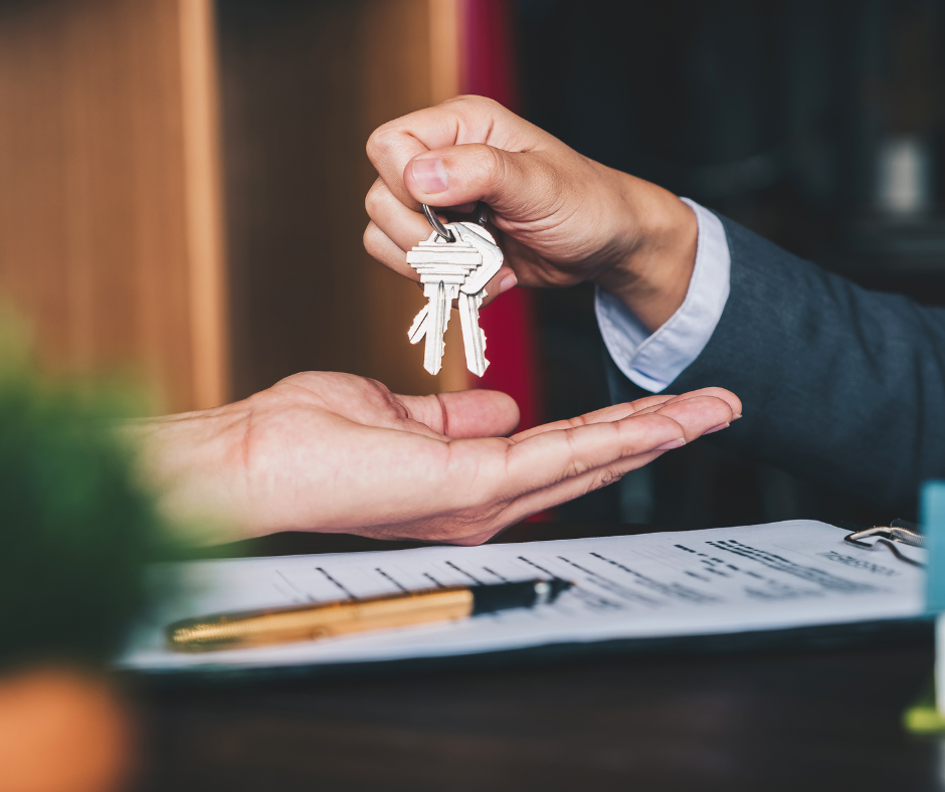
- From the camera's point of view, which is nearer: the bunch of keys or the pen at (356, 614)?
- The pen
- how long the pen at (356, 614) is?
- 119 millimeters
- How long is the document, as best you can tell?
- 247 millimeters
